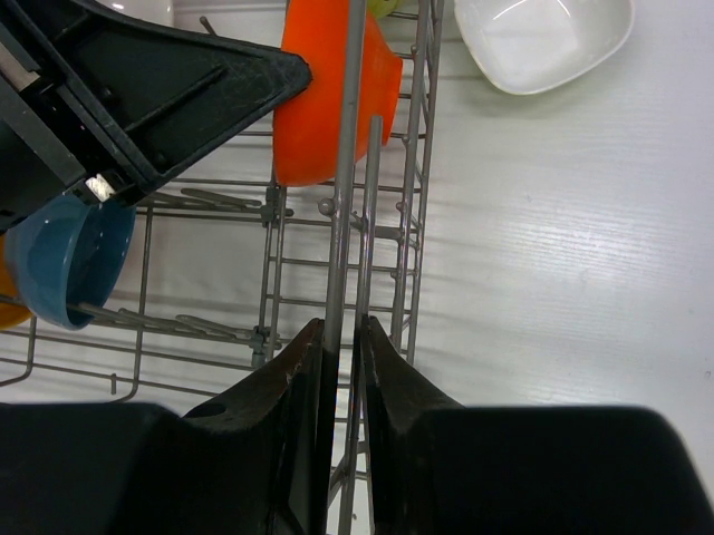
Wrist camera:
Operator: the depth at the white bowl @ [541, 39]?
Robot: About 32.2 centimeters
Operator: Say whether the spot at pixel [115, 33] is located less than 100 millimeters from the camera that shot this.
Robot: No
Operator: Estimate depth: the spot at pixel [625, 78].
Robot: About 31.6 centimeters
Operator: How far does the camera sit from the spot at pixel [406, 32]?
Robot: About 33.2 centimeters
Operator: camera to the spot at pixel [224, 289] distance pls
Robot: About 37.6 centimeters
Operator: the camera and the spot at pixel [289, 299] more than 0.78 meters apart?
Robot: No
